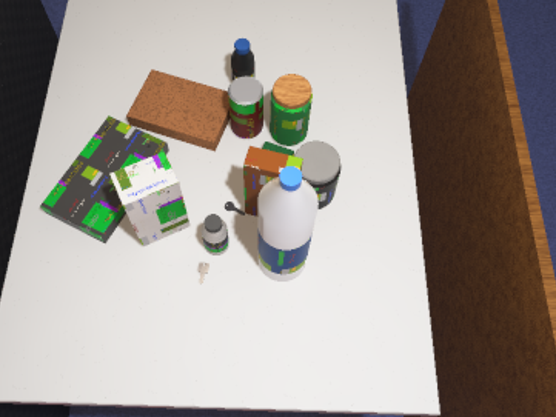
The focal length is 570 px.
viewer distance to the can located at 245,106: 104.3 centimetres
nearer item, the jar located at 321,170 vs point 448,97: The jar located at 321,170
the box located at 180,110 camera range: 113.0 centimetres
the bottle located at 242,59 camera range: 110.0 centimetres
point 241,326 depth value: 98.0 centimetres
